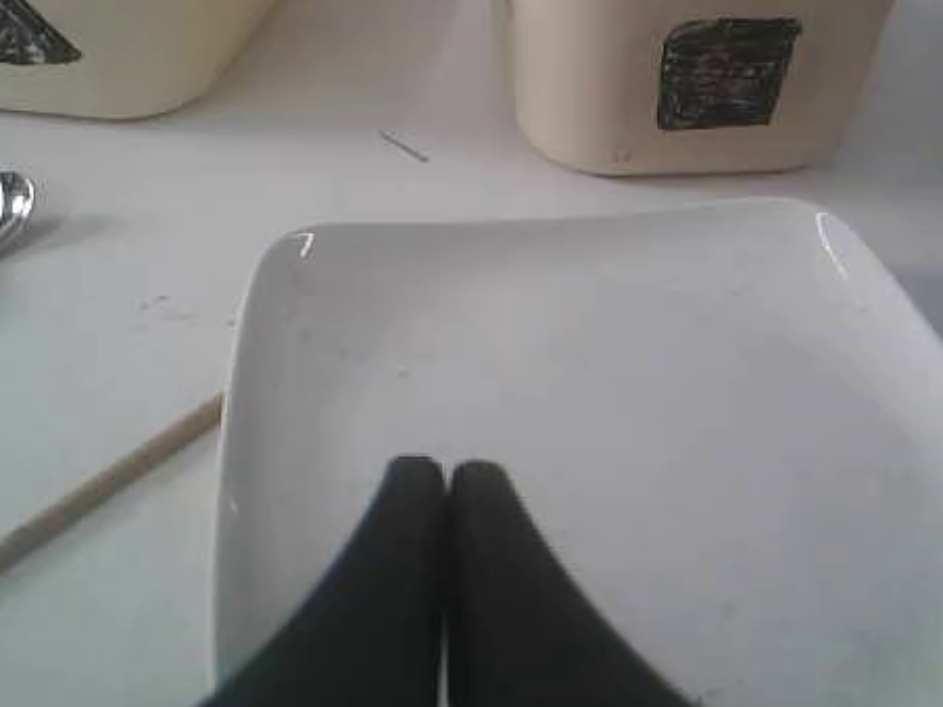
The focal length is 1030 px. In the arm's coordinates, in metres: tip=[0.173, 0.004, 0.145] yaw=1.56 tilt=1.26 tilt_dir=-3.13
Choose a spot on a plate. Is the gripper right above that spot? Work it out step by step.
Plate: pixel (616, 422)
Where the gripper would land: below the picture
Error right in the picture ≈ 0.053 m
Error up in the picture ≈ 0.162 m
Picture right, in the arm's axes = (cos(yaw), sin(yaw)) = (cos(1.56), sin(1.56)) = (0.011, 1.000)
Picture up, in the arm's axes = (-sin(yaw), cos(yaw)) = (-1.000, 0.011)
Move = error right · picture right + error up · picture up = 0.053 · (0.011, 1.000) + 0.162 · (-1.000, 0.011) = (-0.161, 0.055) m
Goal = tip + move = (0.173, 0.004) + (-0.161, 0.055) = (0.012, 0.059) m
Distance to move = √((-0.161)² + 0.055²) = 0.170 m
Lined up (within 0.02 m)? 0.170 ≥ 0.02, so no
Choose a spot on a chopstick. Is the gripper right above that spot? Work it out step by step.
Chopstick: pixel (11, 547)
Where the gripper would land: below the picture
Error right in the picture ≈ -0.133 m
Error up in the picture ≈ 0.114 m
Picture right, in the arm's axes = (cos(yaw), sin(yaw)) = (cos(1.56), sin(1.56)) = (0.011, 1.000)
Picture up, in the arm's axes = (-sin(yaw), cos(yaw)) = (-1.000, 0.011)
Move = error right · picture right + error up · picture up = -0.133 · (0.011, 1.000) + 0.114 · (-1.000, 0.011) = (-0.115, -0.132) m
Goal = tip + move = (0.173, 0.004) + (-0.115, -0.132) = (0.058, -0.128) m
Distance to move = √((-0.115)² + (-0.132)²) = 0.175 m
Lined up (within 0.02 m)? 0.175 ≥ 0.02, so no
